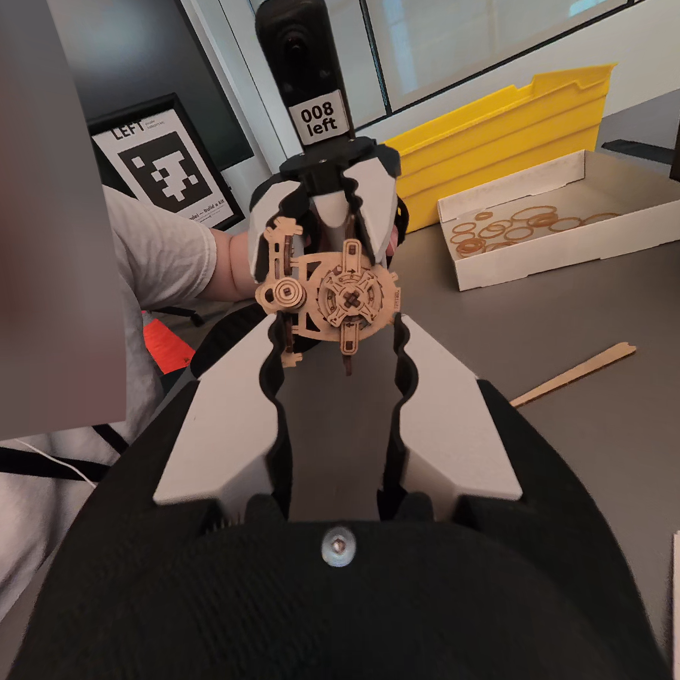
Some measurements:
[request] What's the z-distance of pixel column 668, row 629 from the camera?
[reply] Pixel column 668, row 629 sits 10.1 cm from the camera.
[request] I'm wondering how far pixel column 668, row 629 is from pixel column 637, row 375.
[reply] Measured point to point, pixel column 637, row 375 and pixel column 668, row 629 are 11.5 cm apart.
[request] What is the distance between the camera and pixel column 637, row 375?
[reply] Pixel column 637, row 375 lies at roughly 16.5 cm from the camera.
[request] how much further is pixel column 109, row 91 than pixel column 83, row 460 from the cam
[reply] Seen from the camera, pixel column 109, row 91 lies further off than pixel column 83, row 460 by about 74.8 cm.
